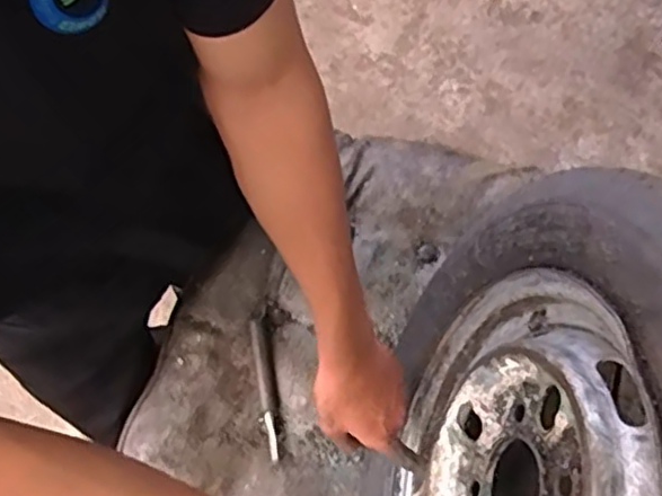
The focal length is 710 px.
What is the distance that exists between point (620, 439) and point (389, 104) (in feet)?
3.57

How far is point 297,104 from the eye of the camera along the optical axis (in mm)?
451

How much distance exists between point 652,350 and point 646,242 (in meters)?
0.07

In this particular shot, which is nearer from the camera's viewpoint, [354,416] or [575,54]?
[354,416]

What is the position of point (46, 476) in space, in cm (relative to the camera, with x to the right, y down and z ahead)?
(-13.4, 10.8, 34.2)

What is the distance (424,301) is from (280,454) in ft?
0.79

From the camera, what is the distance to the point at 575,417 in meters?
0.48

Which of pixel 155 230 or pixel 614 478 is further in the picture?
pixel 155 230

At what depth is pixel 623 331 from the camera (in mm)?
453

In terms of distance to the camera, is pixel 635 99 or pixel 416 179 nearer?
pixel 416 179

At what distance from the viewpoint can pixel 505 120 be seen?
1.44m

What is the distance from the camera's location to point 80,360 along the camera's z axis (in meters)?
0.67

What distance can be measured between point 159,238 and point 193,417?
305 millimetres

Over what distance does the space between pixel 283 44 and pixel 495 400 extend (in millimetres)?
343

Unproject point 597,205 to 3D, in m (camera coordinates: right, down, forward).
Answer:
(0.186, -0.030, 0.492)

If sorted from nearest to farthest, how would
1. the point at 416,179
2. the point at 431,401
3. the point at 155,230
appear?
the point at 155,230 → the point at 431,401 → the point at 416,179

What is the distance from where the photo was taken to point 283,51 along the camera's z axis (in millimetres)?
424

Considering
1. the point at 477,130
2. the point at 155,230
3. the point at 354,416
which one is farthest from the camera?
the point at 477,130

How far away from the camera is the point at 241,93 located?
434 millimetres

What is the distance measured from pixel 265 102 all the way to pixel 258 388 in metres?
0.43

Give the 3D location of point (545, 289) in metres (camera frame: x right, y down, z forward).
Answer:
(0.169, 0.033, 0.557)

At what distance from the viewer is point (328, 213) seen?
0.50 meters

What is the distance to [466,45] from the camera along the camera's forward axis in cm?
149.3
